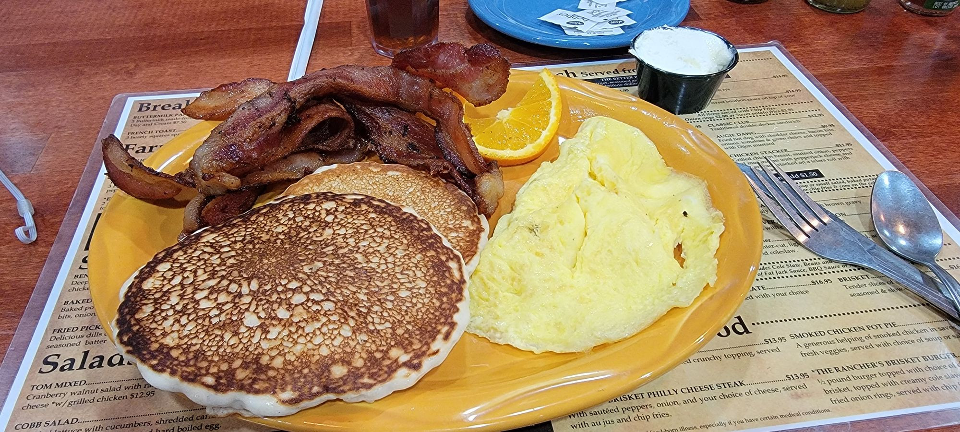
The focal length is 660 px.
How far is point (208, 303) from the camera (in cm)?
23.9
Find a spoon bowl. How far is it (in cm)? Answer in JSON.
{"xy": [904, 217], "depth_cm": 31.4}
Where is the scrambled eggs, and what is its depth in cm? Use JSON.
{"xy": [594, 246], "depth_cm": 28.4}
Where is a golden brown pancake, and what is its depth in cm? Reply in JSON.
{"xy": [295, 307], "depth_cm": 23.6}
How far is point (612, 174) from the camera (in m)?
0.310
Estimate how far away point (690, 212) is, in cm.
29.4
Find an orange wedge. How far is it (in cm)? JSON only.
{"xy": [520, 125], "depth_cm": 34.1}
